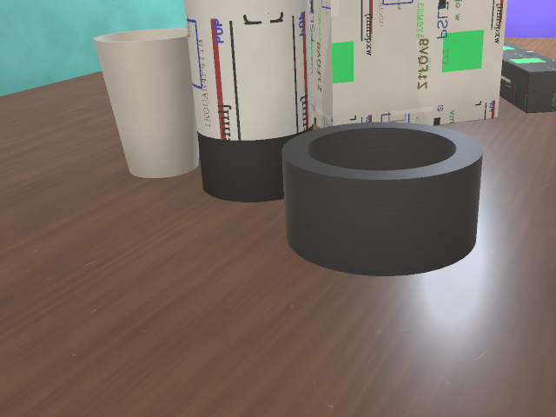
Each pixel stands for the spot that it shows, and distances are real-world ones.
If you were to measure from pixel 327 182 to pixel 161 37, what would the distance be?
237 millimetres

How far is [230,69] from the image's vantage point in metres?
0.361

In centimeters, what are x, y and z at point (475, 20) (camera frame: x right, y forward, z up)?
(16.1, 51.1, 15.3)

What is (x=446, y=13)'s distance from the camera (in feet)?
1.648

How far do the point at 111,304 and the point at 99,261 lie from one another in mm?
48

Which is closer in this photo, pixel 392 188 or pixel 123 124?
pixel 392 188

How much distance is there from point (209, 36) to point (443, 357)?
0.222 m

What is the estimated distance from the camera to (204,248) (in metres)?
0.332

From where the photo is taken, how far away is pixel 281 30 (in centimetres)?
35.7

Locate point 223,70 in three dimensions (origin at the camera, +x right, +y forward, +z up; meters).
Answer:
(-0.031, 0.363, 0.080)

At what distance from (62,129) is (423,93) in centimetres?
33.0

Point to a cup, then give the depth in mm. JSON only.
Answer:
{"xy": [152, 99], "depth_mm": 416}

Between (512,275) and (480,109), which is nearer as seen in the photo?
(512,275)

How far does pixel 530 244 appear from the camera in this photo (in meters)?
0.317

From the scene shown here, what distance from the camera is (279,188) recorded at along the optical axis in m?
0.390

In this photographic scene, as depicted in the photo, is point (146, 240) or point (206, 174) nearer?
point (146, 240)

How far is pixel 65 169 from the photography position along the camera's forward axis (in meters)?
0.472

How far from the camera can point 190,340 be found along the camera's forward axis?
25.2 cm
